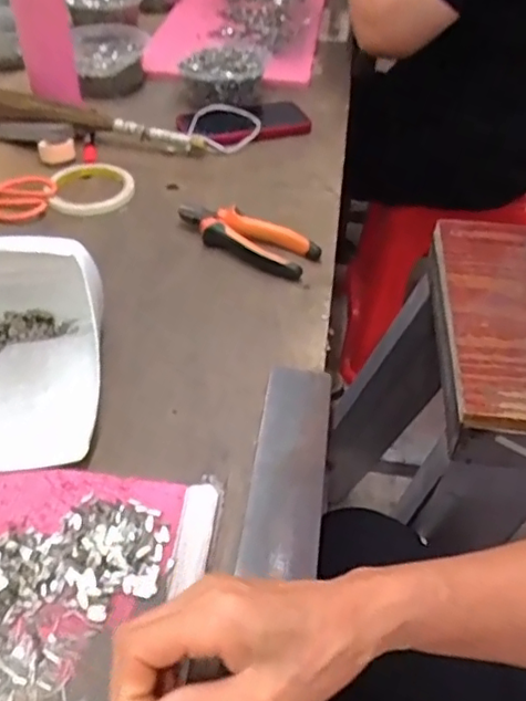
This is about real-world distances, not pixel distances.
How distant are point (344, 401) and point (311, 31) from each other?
614 mm

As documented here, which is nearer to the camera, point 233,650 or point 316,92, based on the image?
point 233,650

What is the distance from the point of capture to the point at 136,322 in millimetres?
556

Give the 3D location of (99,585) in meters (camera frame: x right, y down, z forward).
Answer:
(-0.095, 0.136, 0.384)

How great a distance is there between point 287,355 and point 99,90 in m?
0.555

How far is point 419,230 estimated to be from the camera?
124.2cm

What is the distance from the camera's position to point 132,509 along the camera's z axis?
42.0 cm

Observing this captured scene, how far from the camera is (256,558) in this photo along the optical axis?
0.412m

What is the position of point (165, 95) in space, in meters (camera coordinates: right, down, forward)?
(-0.138, -0.360, 0.898)

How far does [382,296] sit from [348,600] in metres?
1.104

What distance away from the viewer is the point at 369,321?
1.424 meters

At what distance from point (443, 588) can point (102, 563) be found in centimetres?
19.3

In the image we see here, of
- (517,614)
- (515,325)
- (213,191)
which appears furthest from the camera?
(213,191)

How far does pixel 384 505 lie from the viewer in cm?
123.8

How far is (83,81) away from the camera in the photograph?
34.44 inches

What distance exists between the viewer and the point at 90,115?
0.778 meters

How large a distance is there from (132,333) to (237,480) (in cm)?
16.7

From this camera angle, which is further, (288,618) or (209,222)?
(209,222)

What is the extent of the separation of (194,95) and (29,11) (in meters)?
0.225

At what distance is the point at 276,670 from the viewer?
0.297 meters

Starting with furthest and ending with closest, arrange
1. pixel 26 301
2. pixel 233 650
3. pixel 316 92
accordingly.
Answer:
pixel 316 92
pixel 26 301
pixel 233 650

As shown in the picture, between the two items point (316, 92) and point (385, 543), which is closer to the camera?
point (385, 543)

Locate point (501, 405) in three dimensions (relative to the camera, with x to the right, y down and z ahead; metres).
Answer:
(0.200, 0.046, 0.557)
